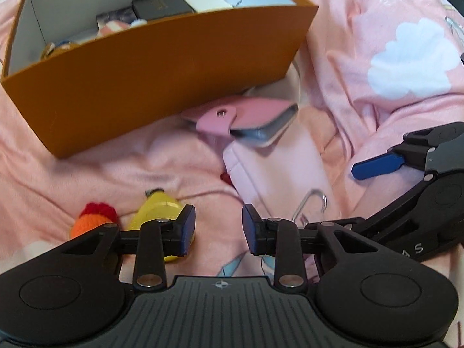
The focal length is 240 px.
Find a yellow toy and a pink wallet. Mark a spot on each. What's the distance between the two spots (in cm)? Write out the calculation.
Yellow toy: pixel (155, 211), depth ~ 17.9 cm
Pink wallet: pixel (246, 120), depth ~ 21.1 cm
Gap in the image plane ~ 10.4 cm
Depth gap = 21.1 - 17.9 = 3.2 cm
Straight-line distance = sqrt(gap in the image plane**2 + depth gap**2) = sqrt(10.4**2 + 3.2**2) = 10.9 cm
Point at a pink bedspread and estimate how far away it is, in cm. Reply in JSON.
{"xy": [398, 49], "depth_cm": 23.0}
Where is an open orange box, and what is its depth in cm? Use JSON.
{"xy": [162, 72], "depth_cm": 18.6}
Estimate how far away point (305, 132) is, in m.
0.234
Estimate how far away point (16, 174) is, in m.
0.170
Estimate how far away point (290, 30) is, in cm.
22.0
